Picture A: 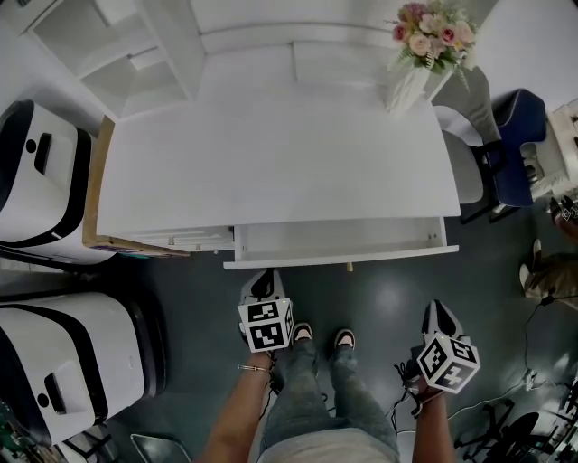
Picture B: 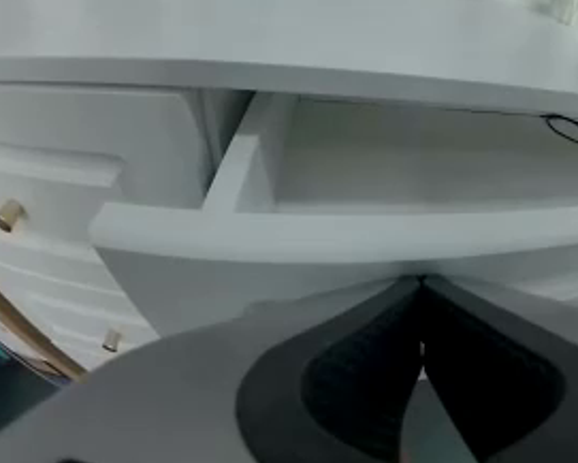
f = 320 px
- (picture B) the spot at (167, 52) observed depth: 6.4 inches
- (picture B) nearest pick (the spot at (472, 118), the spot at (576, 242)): the spot at (576, 242)
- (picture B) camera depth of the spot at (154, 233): 5.2 inches
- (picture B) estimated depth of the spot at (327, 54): 6.3 inches
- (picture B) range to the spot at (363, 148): 11.8 inches
